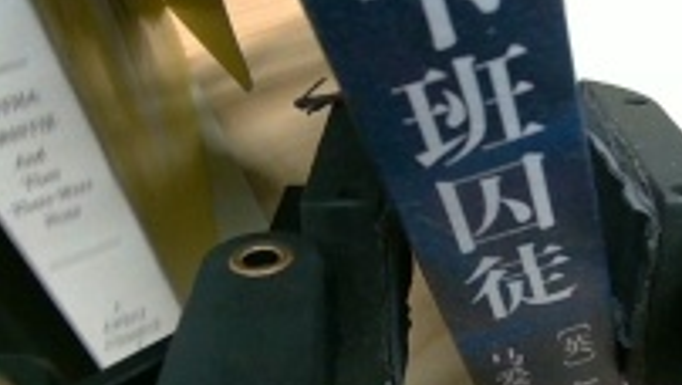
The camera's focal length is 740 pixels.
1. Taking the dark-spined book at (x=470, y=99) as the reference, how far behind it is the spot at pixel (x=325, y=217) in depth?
about 0.8 inches
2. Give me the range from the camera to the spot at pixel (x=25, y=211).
about 3.7 inches
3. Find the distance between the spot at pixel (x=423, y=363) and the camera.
about 6.2 inches
